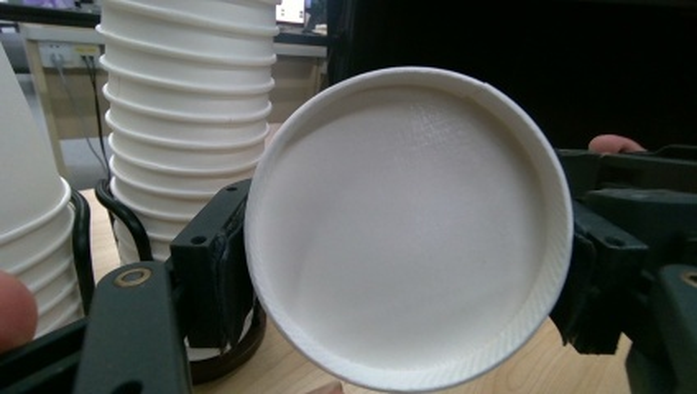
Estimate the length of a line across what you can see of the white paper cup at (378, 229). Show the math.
True span ≈ 6.9 cm
Edge pixels: (245, 229), (571, 229)
Span in pixels = 571 − 245 = 326 px
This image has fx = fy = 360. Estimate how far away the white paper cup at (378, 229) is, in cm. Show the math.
Distance from the camera = focal length × true span / span in pixels = 360 × 6.9 / 326 = 7.6 cm
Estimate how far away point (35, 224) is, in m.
0.149
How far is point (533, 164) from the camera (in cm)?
7.9
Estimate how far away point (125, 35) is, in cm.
15.6
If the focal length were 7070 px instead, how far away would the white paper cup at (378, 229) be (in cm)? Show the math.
Distance from the camera = focal length × true span / span in pixels = 7070 × 6.9 / 326 = 149.6 cm
